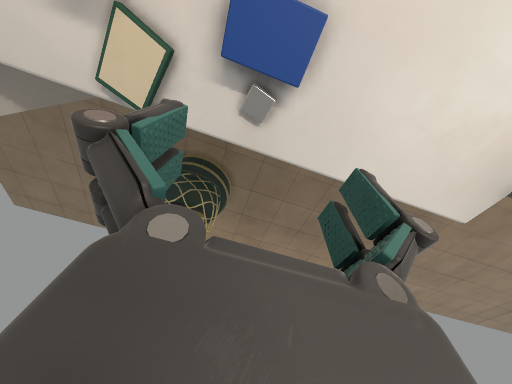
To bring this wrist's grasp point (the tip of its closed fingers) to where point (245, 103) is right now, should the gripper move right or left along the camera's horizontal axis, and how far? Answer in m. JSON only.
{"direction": "left", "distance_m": 0.025}

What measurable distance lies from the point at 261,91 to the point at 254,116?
0.143 feet

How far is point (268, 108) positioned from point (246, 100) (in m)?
0.042

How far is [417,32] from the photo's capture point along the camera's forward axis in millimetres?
269

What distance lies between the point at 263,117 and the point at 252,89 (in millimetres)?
51

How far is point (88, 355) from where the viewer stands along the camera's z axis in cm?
2.1

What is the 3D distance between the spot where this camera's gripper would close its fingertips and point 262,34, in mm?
243

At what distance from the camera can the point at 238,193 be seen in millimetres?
1617

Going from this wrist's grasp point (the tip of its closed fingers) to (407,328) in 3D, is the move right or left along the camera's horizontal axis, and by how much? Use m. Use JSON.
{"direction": "right", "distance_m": 0.025}

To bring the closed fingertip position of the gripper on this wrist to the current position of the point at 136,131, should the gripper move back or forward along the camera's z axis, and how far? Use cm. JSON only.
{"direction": "back", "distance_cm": 5.8}

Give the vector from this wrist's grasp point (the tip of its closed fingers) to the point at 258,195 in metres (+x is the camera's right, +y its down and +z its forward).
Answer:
(0.017, 0.046, 1.486)

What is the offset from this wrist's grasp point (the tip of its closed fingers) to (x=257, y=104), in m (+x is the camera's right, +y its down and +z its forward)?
(-0.003, -0.145, 0.203)

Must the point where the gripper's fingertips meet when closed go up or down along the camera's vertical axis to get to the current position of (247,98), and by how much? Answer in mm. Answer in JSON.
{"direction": "up", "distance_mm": 154}

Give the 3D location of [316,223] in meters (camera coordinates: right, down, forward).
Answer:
(0.589, 0.306, 1.761)

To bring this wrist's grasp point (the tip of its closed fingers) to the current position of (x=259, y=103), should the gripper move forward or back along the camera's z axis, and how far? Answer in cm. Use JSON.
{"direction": "forward", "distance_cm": 20.2}

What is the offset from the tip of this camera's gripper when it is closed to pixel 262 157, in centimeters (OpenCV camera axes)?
(4.5, -25.2, 127.1)

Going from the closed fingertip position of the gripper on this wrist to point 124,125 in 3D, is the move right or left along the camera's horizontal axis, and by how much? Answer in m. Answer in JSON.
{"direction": "left", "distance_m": 0.053}

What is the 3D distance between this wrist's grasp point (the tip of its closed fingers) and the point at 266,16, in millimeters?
251

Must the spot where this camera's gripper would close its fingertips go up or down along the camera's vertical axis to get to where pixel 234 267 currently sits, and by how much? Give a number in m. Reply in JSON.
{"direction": "down", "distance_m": 0.029}

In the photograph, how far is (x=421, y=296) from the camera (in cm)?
238.5
